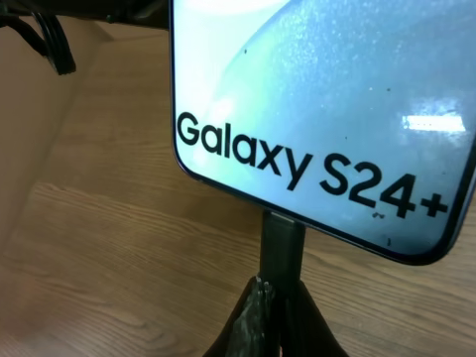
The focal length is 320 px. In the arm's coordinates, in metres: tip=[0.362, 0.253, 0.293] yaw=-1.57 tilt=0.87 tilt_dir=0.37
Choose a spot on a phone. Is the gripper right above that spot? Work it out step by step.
Phone: pixel (340, 94)
Where the gripper would land: (393, 300)
Error right in the image ≈ 0.029 m, after correcting for the viewing angle (in raw pixels, the point is left of the landing spot)
Error up in the image ≈ 0.037 m
Image right, in the arm's axes = (cos(yaw), sin(yaw)) = (cos(-1.57), sin(-1.57)) = (0.001, -1.000)
Image up, in the arm's axes = (-sin(yaw), cos(yaw)) = (1.000, 0.001)
Move = error right * image right + error up * image up = 0.029 * (0.001, -1.000) + 0.037 * (1.000, 0.001) = (0.037, -0.029) m
New position = tip + move = (0.362, 0.253) + (0.037, -0.029) = (0.399, 0.224) m
Length of the move = sqrt(0.037^2 + (-0.029)^2) = 0.047 m
Lined up (within 0.02 m)? 0.047 >= 0.02, so no
